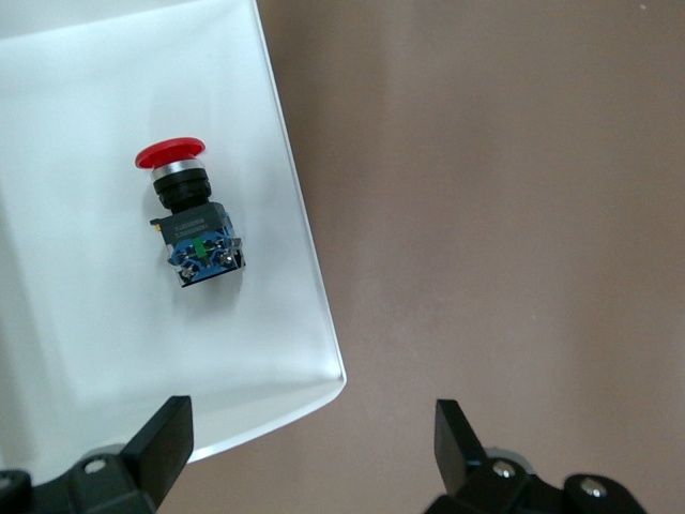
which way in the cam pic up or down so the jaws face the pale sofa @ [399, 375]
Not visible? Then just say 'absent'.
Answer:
absent
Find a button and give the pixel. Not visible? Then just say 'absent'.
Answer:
[188, 221]
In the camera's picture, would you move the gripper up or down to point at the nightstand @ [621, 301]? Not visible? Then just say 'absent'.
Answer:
absent
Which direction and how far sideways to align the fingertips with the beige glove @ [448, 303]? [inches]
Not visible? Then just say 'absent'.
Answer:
absent
